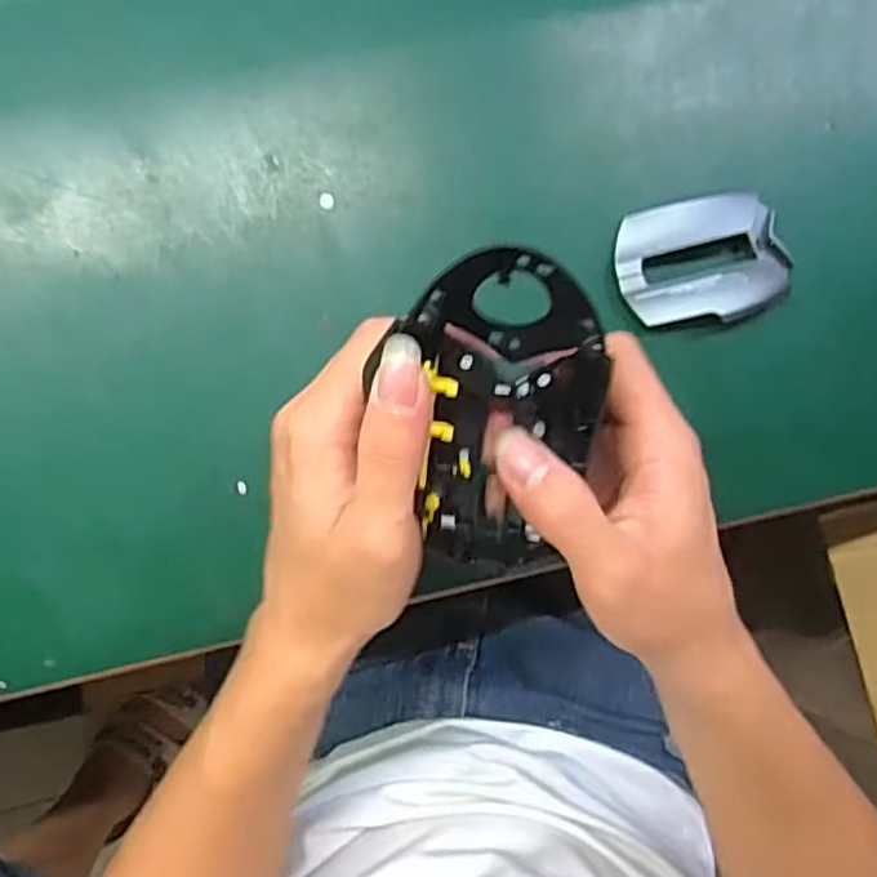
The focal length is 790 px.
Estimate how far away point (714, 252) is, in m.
0.36
